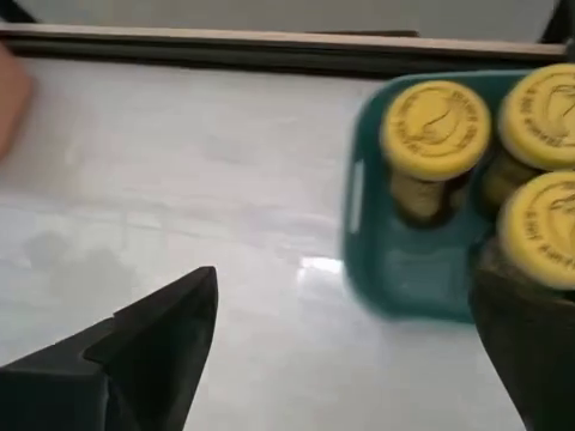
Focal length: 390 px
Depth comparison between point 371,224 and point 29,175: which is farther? point 29,175
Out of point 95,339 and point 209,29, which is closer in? point 95,339
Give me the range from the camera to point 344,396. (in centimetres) 25.7
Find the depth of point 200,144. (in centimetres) 35.5
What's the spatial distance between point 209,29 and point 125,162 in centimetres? 15.6
